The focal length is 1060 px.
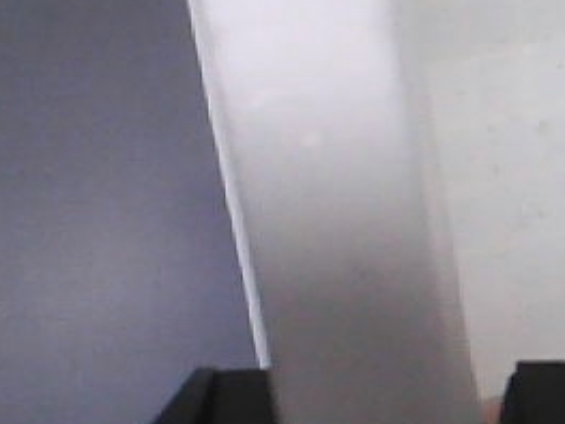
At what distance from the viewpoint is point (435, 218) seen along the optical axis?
8.4 centimetres

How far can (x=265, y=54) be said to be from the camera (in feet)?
0.27

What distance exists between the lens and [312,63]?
3.22 inches

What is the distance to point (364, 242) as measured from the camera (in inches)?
3.27

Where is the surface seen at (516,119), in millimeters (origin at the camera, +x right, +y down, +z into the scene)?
(69, -27, 306)

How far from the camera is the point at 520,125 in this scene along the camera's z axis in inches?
12.04

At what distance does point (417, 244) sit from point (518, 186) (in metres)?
0.23

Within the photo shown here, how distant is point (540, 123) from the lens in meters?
0.30

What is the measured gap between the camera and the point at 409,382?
8.3cm

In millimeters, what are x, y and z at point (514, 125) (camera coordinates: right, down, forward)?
(68, -25, 307)

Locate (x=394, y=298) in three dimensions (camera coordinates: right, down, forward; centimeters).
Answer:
(0.9, 0.7, 8.3)

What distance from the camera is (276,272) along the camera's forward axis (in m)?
0.08

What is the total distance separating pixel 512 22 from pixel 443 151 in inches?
1.76

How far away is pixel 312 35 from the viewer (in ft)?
0.27

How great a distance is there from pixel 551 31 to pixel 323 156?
234mm

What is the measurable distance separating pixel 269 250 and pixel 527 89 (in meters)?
0.23
